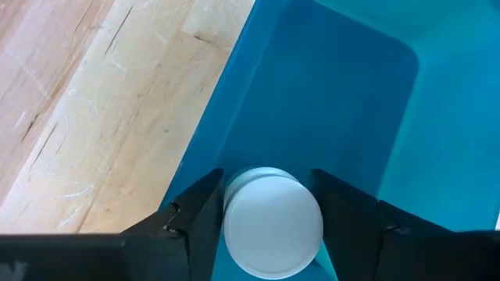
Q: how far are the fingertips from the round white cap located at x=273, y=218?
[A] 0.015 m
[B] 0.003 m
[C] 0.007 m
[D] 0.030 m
[D] 0.030 m
